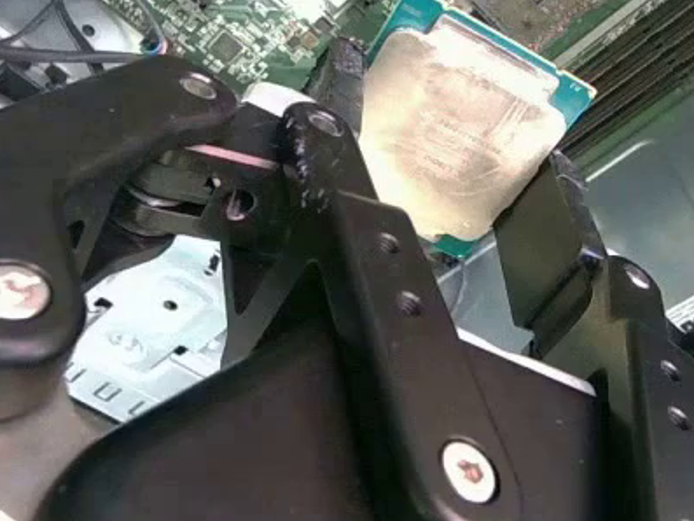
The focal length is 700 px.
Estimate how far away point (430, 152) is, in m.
0.147
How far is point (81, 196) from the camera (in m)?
0.079
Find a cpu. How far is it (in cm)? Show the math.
Position in the image: (474, 107)
Endpoints: (363, 77), (530, 177)
Apparent size = sqrt((530 - 363)**2 + (177 - 77)**2) = 195 px
Physical size ~ 4.2 cm
Depth = focal length * physical size / apparent size = 700 * 4.2 / 195 = 15.1 cm
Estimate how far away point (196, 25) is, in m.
0.303
